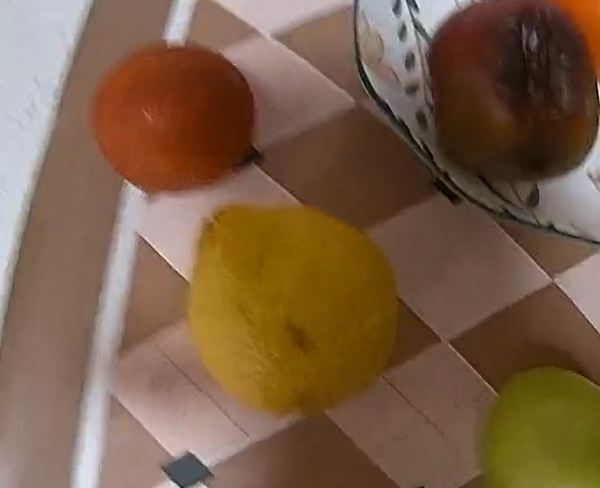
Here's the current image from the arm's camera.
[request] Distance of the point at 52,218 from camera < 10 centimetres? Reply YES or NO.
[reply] NO.
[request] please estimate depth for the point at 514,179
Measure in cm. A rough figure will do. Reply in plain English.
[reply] The depth of the point at 514,179 is 18 centimetres.
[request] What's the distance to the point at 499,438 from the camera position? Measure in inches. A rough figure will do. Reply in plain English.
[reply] The distance between the lens and the point at 499,438 is 6 inches.
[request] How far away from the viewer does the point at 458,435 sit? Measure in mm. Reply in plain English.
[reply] The point at 458,435 sits 187 millimetres from the camera.
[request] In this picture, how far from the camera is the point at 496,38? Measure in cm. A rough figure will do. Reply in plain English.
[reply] The point at 496,38 appears at a camera distance of 16 centimetres.
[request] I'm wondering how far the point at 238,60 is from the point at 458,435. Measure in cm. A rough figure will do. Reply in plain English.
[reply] Between the point at 458,435 and the point at 238,60, the distance is 17 centimetres.
